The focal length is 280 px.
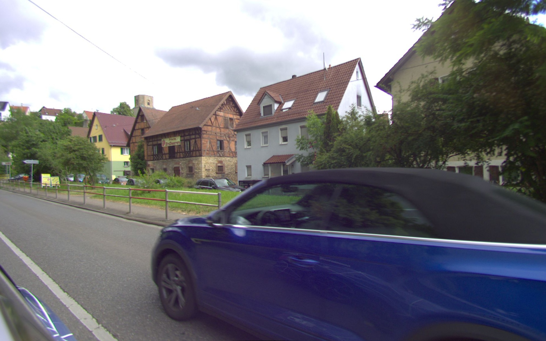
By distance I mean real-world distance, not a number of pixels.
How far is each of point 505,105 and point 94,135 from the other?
69.0 m

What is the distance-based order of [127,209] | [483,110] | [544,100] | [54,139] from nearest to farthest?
1. [544,100]
2. [483,110]
3. [127,209]
4. [54,139]

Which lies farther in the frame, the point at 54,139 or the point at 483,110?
the point at 54,139

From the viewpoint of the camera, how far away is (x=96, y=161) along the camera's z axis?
898 inches

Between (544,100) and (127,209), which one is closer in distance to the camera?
(544,100)

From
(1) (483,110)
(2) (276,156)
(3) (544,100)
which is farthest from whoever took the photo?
(2) (276,156)

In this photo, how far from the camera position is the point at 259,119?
26.0 metres

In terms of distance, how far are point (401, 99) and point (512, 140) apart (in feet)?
9.22

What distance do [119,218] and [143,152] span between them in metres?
32.1

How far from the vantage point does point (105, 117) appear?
199ft

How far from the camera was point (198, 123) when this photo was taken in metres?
32.4

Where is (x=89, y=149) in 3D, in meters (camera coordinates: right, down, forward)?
(-14.39, -1.55, 22.78)

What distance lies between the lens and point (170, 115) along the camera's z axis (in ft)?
133

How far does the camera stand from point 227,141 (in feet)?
116

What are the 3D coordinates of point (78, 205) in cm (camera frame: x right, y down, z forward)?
(-947, 172, 1411)

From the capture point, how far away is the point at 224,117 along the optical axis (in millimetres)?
35063

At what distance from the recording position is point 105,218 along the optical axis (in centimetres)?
1005

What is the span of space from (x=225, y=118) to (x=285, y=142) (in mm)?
13949

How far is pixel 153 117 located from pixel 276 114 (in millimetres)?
27127

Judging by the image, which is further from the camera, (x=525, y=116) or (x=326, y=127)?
(x=326, y=127)

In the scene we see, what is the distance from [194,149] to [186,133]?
2295 mm

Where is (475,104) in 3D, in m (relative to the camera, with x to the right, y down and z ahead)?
(3.86, -1.19, 5.30)

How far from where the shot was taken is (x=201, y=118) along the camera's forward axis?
110 ft
